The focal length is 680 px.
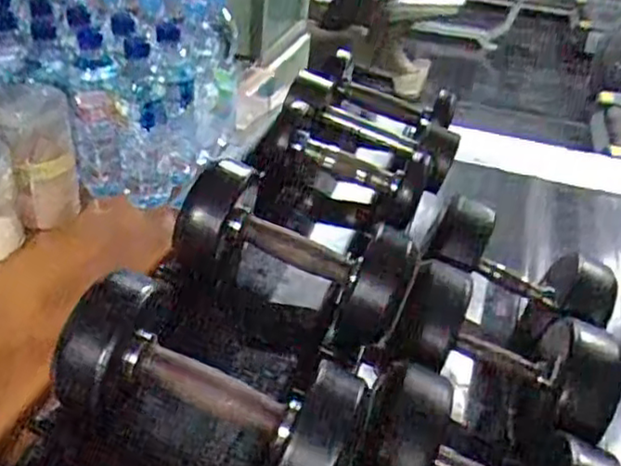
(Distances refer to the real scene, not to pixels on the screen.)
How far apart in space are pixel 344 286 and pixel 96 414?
0.934ft

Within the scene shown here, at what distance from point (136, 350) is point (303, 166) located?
43.7cm

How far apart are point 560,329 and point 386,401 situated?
39.9cm

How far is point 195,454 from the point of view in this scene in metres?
0.526

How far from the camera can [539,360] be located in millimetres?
1030

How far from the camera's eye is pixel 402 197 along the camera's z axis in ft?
2.911

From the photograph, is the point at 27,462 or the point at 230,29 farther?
the point at 230,29

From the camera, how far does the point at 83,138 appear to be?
93.8 centimetres

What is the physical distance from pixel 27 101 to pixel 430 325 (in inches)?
24.81

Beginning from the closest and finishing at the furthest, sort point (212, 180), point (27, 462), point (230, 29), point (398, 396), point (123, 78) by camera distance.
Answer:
point (27, 462) < point (212, 180) < point (398, 396) < point (123, 78) < point (230, 29)

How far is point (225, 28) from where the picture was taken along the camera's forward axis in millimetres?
1078

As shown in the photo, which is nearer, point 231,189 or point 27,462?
point 27,462

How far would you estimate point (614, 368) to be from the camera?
0.995 meters

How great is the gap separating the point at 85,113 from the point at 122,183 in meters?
0.128

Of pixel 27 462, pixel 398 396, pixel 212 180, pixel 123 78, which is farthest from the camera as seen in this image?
pixel 123 78

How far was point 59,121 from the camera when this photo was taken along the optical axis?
34.84 inches

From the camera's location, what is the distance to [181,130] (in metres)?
0.979

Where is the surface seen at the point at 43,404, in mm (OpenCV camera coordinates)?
(-209, 134, 524)

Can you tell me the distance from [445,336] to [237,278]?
38.1 centimetres

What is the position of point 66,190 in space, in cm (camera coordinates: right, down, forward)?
(-32.0, -5.5, 88.1)

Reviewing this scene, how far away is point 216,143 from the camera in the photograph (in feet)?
3.671

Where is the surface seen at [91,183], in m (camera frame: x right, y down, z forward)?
(-0.325, -0.074, 1.000)

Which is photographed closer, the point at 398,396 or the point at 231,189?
the point at 231,189
